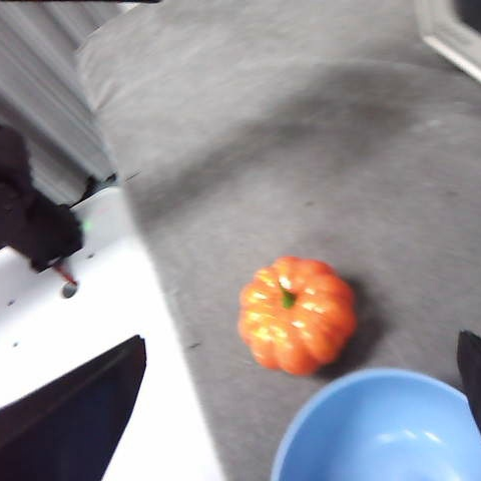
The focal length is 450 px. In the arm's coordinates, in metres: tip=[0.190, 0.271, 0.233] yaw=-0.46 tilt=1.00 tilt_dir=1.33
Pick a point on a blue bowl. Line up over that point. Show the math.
Blue bowl: at (379, 425)
Spot straight below the gripper: (405, 462)
Error right in the picture ≈ -0.012 m
Error up in the picture ≈ 0.021 m
Picture right, in the arm's axes = (cos(yaw), sin(yaw)) = (cos(-0.46), sin(-0.46)) = (0.896, -0.444)
Picture up, in the arm's axes = (-sin(yaw), cos(yaw)) = (0.444, 0.896)
Move = error right · picture right + error up · picture up = -0.012 · (0.896, -0.444) + 0.021 · (0.444, 0.896) = (-0.001, 0.024) m
Target = tip + move = (0.190, 0.271) + (-0.001, 0.024) = (0.189, 0.295) m
Distance to move = √((-0.001)² + 0.024²) = 0.024 m
Lined up to begin with (within 0.02 m)? 0.024 ≥ 0.02, so no
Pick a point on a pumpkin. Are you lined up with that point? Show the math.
Pumpkin: at (297, 323)
Spot straight below the gripper: (405, 462)
Error right in the picture ≈ -0.054 m
Error up in the picture ≈ 0.078 m
Picture right, in the arm's axes = (cos(yaw), sin(yaw)) = (cos(-0.46), sin(-0.46)) = (0.896, -0.444)
Picture up, in the arm's axes = (-sin(yaw), cos(yaw)) = (0.444, 0.896)
Move = error right · picture right + error up · picture up = -0.054 · (0.896, -0.444) + 0.078 · (0.444, 0.896) = (-0.014, 0.094) m
Target = tip + move = (0.190, 0.271) + (-0.014, 0.094) = (0.176, 0.365) m
Distance to move = √((-0.014)² + 0.094²) = 0.095 m
Lined up (within 0.02 m)? 0.095 ≥ 0.02, so no
